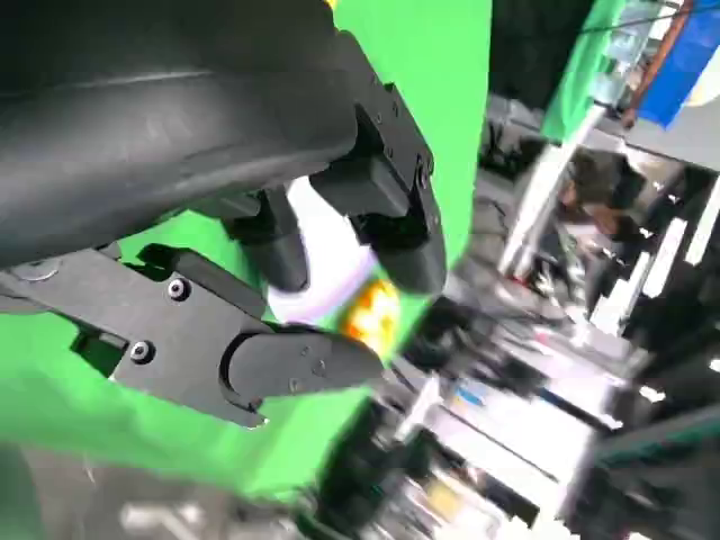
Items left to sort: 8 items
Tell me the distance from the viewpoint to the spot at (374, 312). 0.55 meters
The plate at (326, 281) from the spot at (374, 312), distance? 0.15 meters
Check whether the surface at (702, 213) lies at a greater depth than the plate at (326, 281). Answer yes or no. yes
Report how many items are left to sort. There are 8 items left to sort.
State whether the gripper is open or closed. The gripper is open, at least partly, with a gap between its fingers.
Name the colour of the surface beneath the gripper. The surface is bright green.
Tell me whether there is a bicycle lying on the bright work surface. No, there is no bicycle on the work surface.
